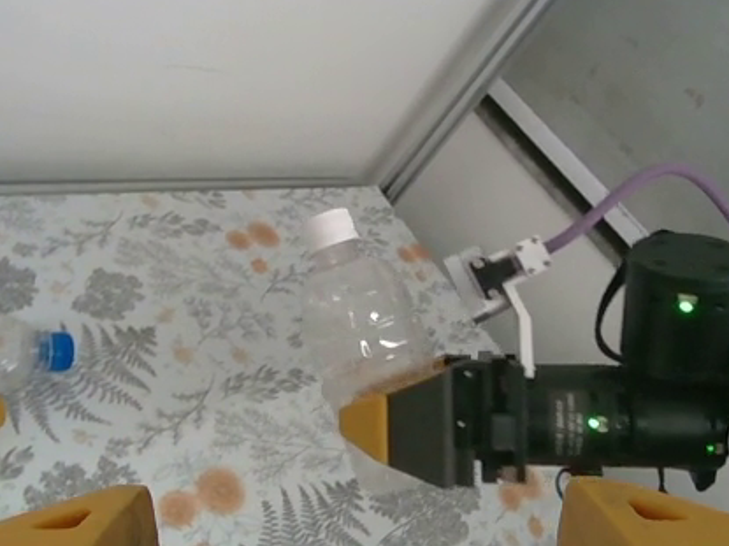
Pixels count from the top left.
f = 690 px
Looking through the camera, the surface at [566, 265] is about 975 millimeters away.
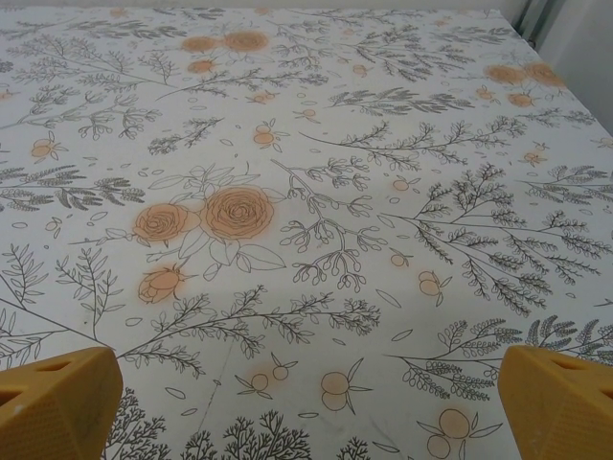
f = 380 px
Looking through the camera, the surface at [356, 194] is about 220 millimeters away.
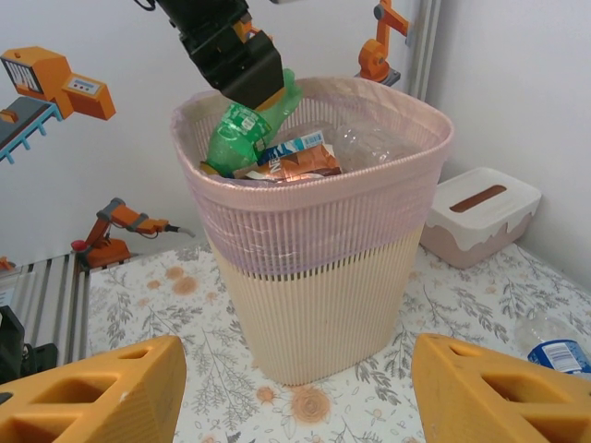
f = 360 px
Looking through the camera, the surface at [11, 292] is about 605 millimeters away.
